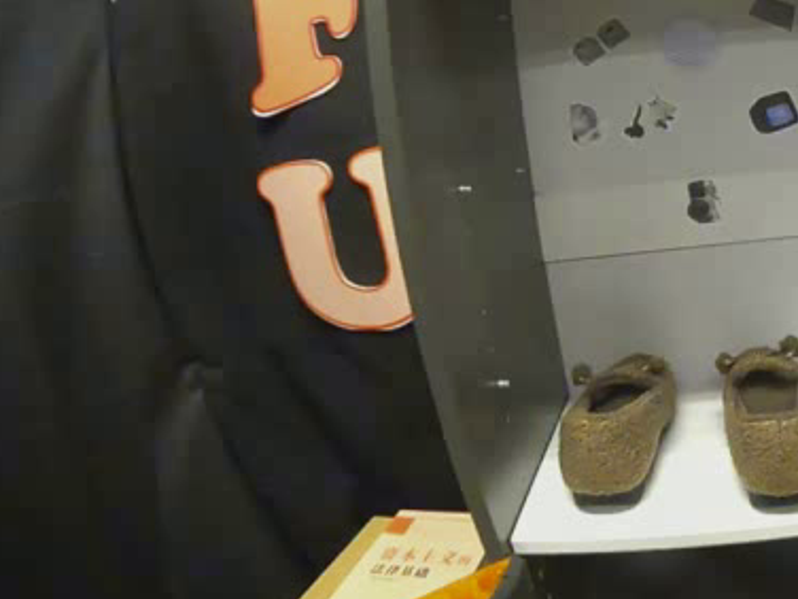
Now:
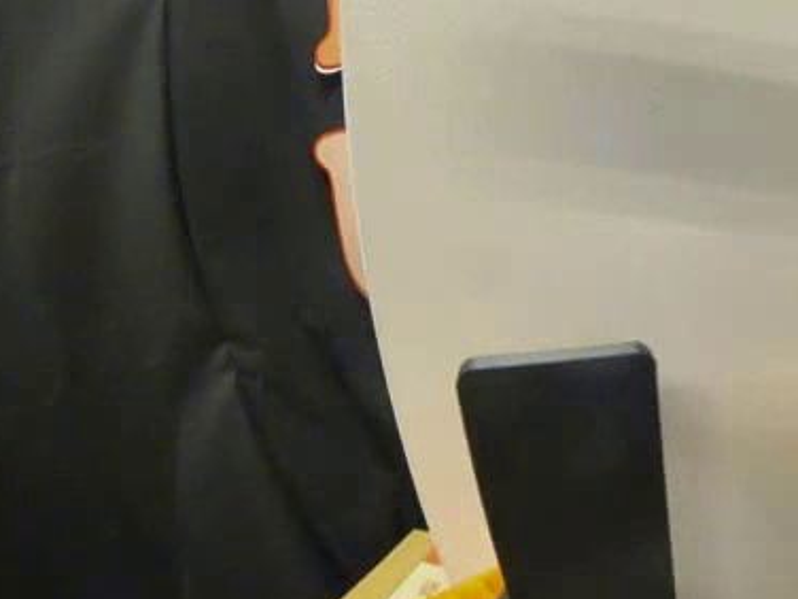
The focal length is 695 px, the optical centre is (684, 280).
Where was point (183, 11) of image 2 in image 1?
[129, 67]
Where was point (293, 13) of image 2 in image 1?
[229, 63]
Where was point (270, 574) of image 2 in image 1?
[251, 574]
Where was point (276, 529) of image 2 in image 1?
[253, 534]
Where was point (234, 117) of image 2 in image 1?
[183, 160]
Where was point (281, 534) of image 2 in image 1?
[258, 538]
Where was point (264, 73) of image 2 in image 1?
[207, 118]
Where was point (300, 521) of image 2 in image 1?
[274, 526]
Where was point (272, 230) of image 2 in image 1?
[226, 259]
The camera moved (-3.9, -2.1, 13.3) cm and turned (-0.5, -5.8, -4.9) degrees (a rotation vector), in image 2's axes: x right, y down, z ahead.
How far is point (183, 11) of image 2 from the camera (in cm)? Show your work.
Same point in image 1: (129, 67)
Lens distortion: too large to triangulate
Estimated depth ≈ 73.9 cm
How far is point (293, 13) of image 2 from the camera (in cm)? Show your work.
Same point in image 1: (229, 63)
Lens distortion: too large to triangulate
Estimated depth ≈ 73.8 cm
